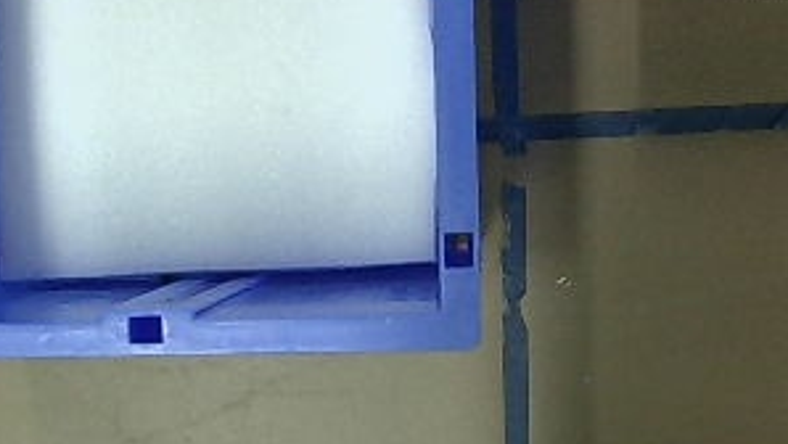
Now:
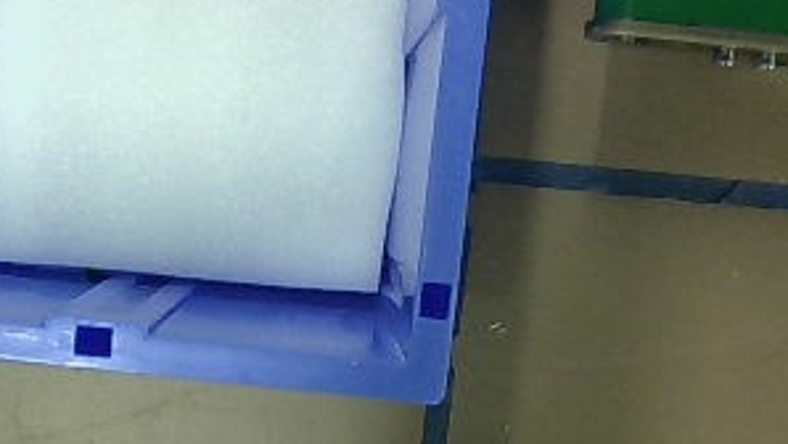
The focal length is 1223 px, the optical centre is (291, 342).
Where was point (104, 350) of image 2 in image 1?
[156, 336]
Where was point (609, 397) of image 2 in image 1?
[686, 337]
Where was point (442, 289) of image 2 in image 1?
[465, 238]
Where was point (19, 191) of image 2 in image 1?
[86, 209]
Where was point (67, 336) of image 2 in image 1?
[121, 328]
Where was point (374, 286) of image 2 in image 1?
[430, 256]
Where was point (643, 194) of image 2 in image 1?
[693, 130]
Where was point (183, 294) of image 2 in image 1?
[248, 284]
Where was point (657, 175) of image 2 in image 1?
[704, 109]
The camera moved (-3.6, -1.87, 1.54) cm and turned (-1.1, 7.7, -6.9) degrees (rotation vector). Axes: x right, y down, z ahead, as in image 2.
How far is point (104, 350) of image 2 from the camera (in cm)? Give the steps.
Match in image 1: (156, 336)
Lens distortion: small
Without the rotation = (156, 336) rotated by (1.1, -7.7, 6.9) degrees = (-10, 285)
Parallax in x = -10 - 104 = -114 px
Pixels from centre = -10 - 291 = -301 px
Depth = (focal length * move right - pixels from centre * move ahead) / parallax = (1223 * (-3.6) - (-301) * 1.54) / (-114) = (-4402.8 - (-463.54)) / (-114) = -3939.26 / (-114) = 34.6 cm
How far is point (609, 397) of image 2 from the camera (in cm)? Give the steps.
Match in image 1: (686, 337)
Lens distortion: small
Without the rotation = (686, 337) rotated by (1.1, -7.7, 6.9) degrees = (511, 350)
Parallax in x = 511 - 609 = -98 px
Pixels from centre = 511 - 291 = 220 px
Depth = (focal length * move right - pixels from centre * move ahead) / parallax = (1223 * (-3.6) - 220 * 1.54) / (-98) = (-4402.8 - 338.8) / (-98) = -4741.6 / (-98) = 48.4 cm
